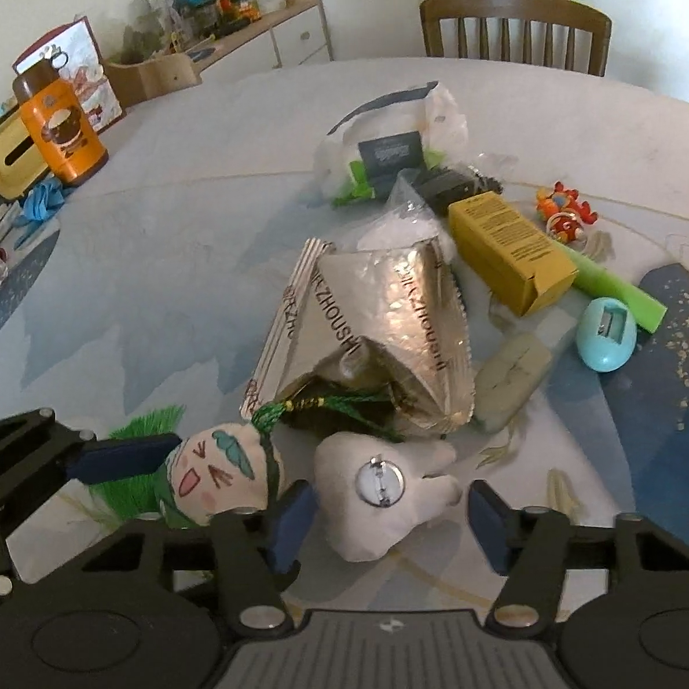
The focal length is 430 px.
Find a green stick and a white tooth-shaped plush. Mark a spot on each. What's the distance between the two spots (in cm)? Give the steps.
Green stick: pixel (620, 290), depth: about 20.2 cm
White tooth-shaped plush: pixel (389, 498), depth: about 13.7 cm
Offset across the image: about 15.0 cm
Depth offset = 20.2 - 13.7 = 6.5 cm
Total distance = sqrt(offset across the image^2 + depth offset^2) = sqrt(15.0^2 + 6.5^2) = 16.3 cm
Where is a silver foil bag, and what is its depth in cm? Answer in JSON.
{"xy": [389, 336], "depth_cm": 16.6}
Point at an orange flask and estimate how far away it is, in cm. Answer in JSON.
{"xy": [62, 128], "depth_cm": 34.7}
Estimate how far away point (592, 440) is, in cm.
18.0
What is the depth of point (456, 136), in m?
0.272
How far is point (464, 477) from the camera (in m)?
0.180
